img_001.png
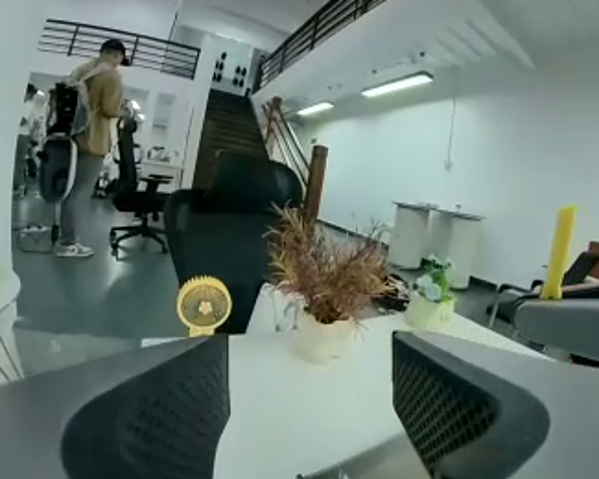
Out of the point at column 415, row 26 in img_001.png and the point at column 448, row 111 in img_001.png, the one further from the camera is the point at column 448, row 111 in img_001.png.
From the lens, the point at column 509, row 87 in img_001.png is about 2.17 m away.
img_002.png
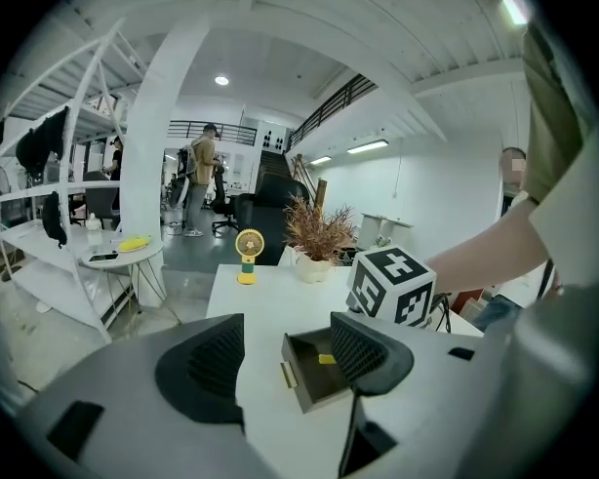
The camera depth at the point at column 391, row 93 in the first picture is 3.68 m.
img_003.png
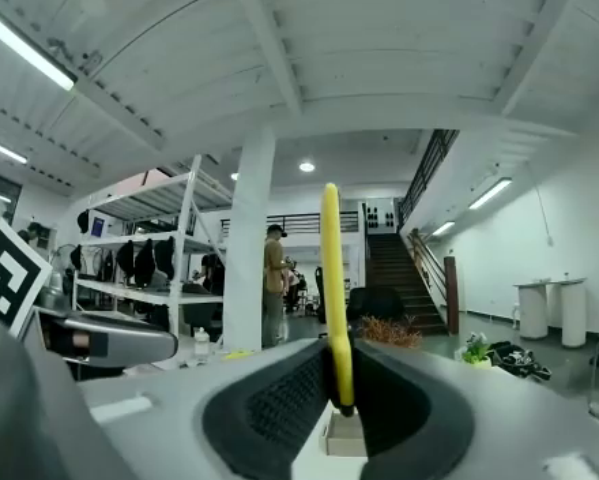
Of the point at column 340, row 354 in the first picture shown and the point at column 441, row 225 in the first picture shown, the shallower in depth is the point at column 340, row 354 in the first picture shown.
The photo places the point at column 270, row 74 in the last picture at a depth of 1.54 m.
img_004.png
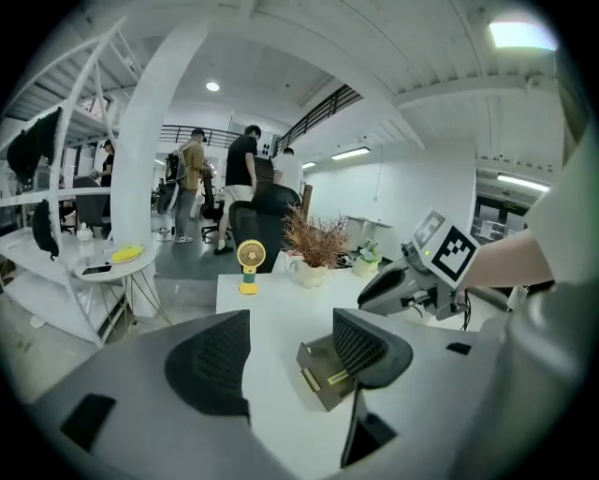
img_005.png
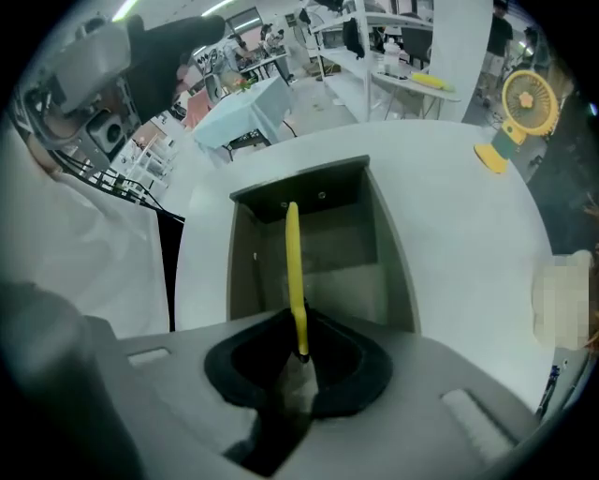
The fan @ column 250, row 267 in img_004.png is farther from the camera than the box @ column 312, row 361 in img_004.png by 0.21 m.
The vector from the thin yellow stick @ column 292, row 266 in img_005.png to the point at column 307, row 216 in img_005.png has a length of 0.06 m.
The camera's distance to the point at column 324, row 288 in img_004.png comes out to 0.49 m.
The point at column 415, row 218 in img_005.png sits 0.11 m from the camera.
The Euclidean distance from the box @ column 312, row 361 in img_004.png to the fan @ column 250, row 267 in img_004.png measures 0.28 m.
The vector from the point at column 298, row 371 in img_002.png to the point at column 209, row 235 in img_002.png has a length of 2.43 m.
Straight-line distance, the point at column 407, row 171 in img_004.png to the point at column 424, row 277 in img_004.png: 3.21 m.
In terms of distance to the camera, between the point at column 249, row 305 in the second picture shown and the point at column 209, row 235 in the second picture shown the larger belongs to the point at column 209, row 235 in the second picture shown.
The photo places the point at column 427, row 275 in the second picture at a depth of 0.11 m.
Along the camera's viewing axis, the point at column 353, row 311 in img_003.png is 1.06 m out.
